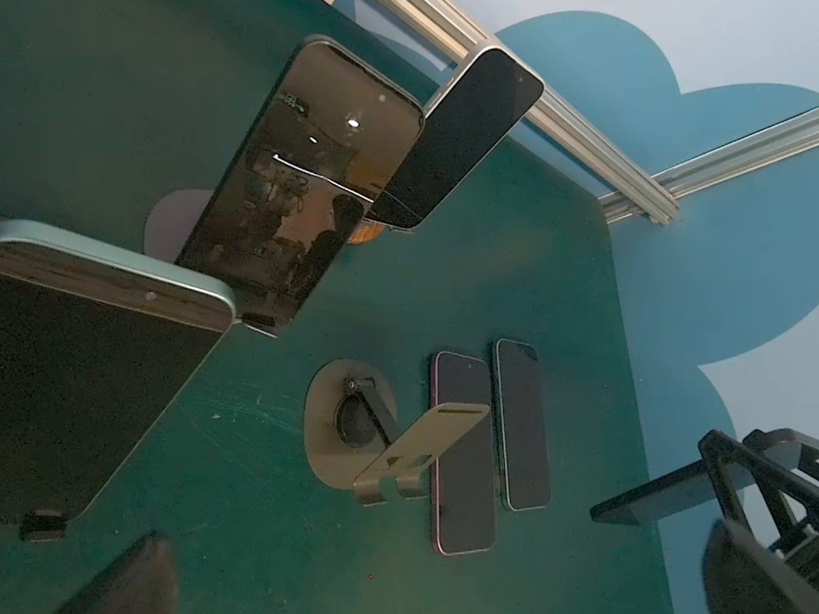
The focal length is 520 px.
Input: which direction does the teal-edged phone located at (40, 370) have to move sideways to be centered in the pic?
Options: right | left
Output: right
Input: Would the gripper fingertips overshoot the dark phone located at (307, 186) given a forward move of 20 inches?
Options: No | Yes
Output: Yes
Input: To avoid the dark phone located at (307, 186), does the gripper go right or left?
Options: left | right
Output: right
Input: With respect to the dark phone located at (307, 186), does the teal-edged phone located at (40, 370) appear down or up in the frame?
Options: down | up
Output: down
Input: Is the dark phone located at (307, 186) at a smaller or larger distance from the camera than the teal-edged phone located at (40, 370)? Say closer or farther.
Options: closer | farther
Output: farther
